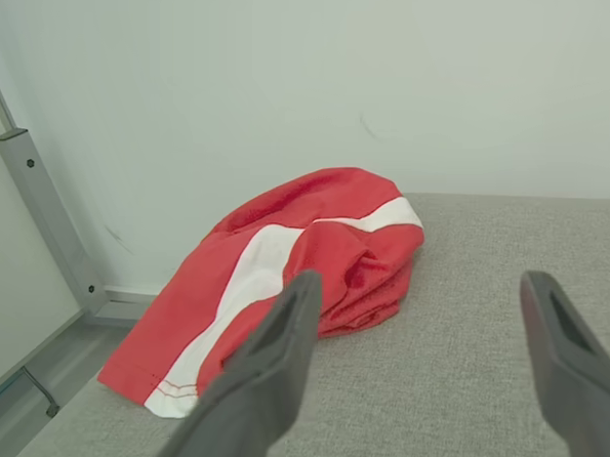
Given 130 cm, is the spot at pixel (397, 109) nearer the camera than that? Yep
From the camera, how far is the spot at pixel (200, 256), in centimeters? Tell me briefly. 33.6 cm, roughly.
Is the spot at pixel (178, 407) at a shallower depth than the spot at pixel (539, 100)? Yep
